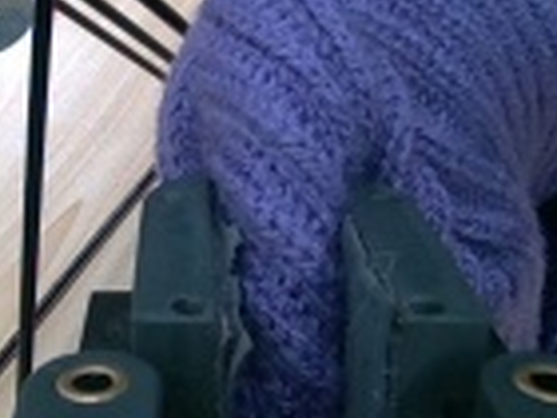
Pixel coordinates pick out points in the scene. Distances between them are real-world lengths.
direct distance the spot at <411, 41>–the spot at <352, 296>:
4 cm
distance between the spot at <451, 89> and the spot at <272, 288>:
4 cm
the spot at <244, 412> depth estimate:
9 cm
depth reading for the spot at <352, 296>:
9 cm
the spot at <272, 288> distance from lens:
9 cm
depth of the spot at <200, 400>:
8 cm
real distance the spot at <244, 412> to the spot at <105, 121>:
27 cm
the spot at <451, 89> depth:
12 cm
